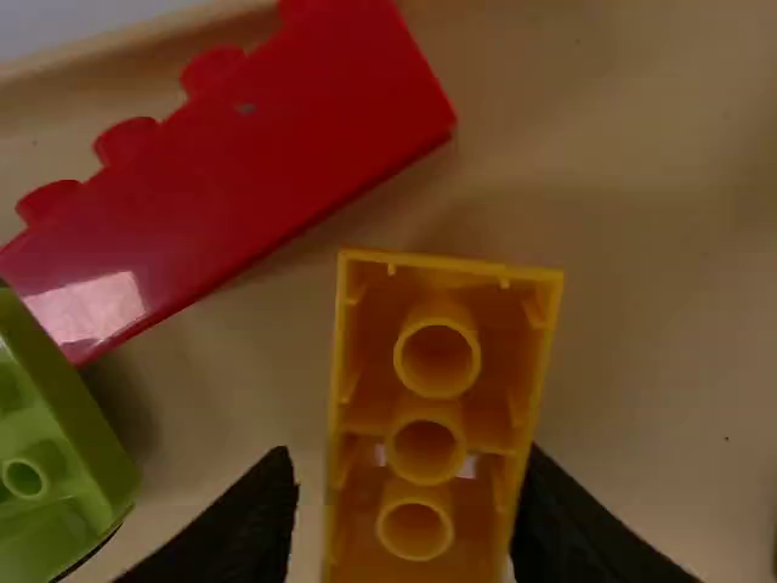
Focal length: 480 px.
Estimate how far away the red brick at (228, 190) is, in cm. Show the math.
Actual span ≈ 2.2 cm
Edges: (177, 109), (268, 252)
Apparent span = √((268 − 177)² + (252 − 109)²) = 169 px
Depth = focal length × actual span ÷ apparent span = 480 × 2.2 ÷ 169 = 6.2 cm
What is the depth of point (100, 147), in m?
0.069
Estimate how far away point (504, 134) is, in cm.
8.6
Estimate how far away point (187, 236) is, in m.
0.066
